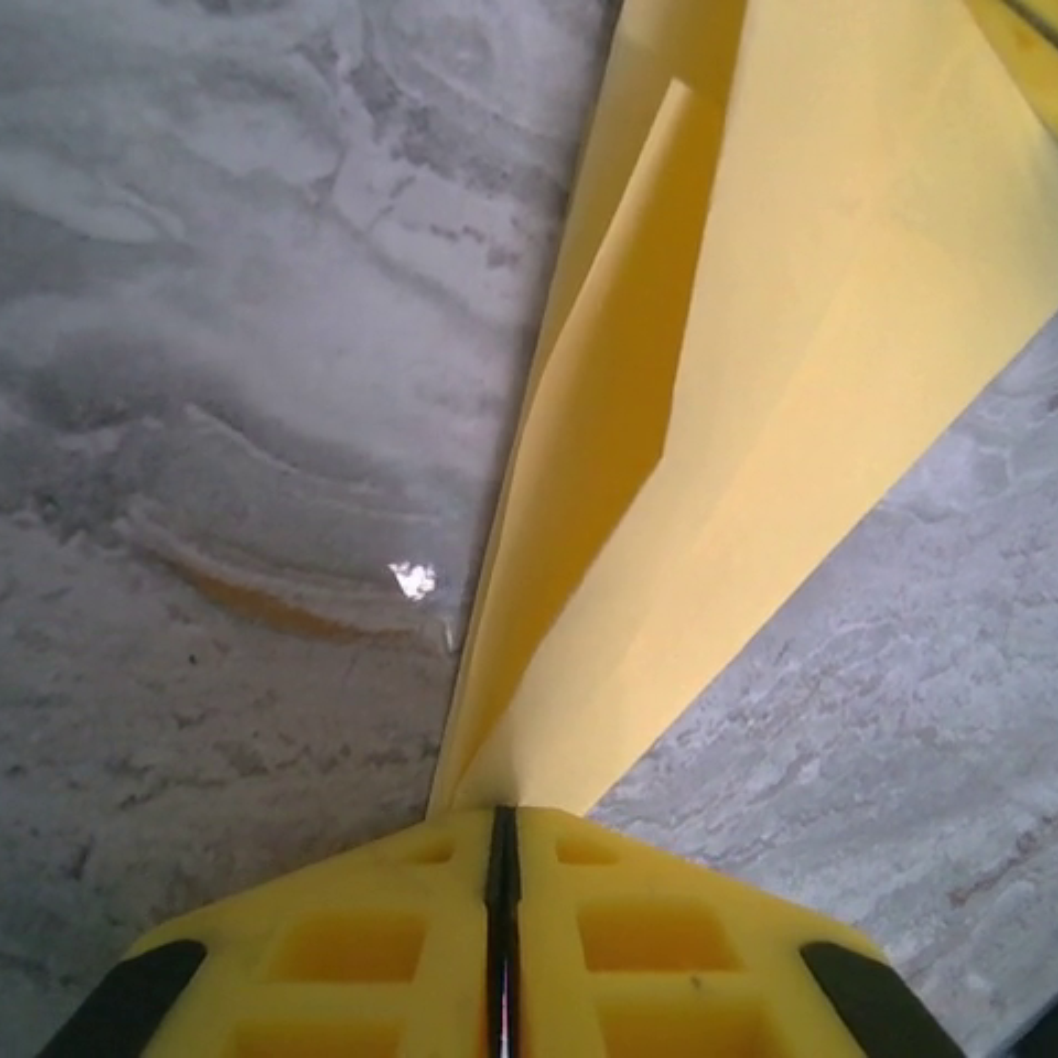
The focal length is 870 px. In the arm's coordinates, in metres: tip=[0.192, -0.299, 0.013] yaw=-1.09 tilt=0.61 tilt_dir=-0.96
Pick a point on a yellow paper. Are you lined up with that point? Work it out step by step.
Yellow paper: pixel (838, 221)
Going straight down, the gripper lands at: (489, 843)
Offset right in the picture ≈ 0.044 m
Offset up in the picture ≈ 0.064 m
Picture right, in the arm's axes = (cos(yaw), sin(yaw)) = (cos(-1.09), sin(-1.09)) = (0.462, -0.887)
Picture up, in the arm's axes = (-sin(yaw), cos(yaw)) = (0.887, 0.462)
Move = offset right * picture right + offset up * picture up = 0.044 * (0.462, -0.887) + 0.064 * (0.887, 0.462) = (0.077, -0.009) m
Goal = tip + move = (0.192, -0.299) + (0.077, -0.009) = (0.269, -0.308) m
Distance to move = sqrt(0.077^2 + (-0.009)^2) = 0.078 m
Lined up (within 0.02 m)? 0.078 >= 0.02, so no
